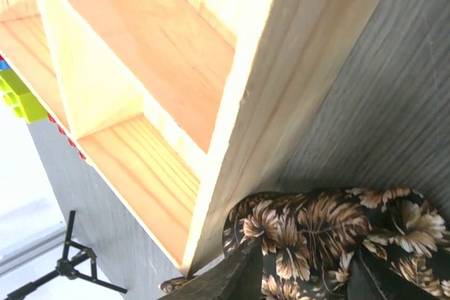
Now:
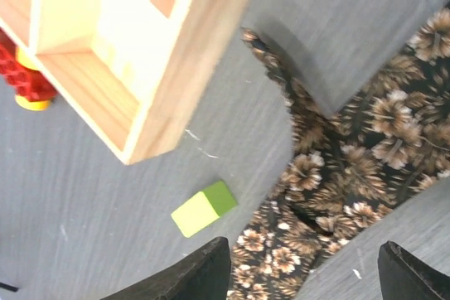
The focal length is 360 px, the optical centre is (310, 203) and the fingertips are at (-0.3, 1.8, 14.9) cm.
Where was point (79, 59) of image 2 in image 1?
[128, 128]
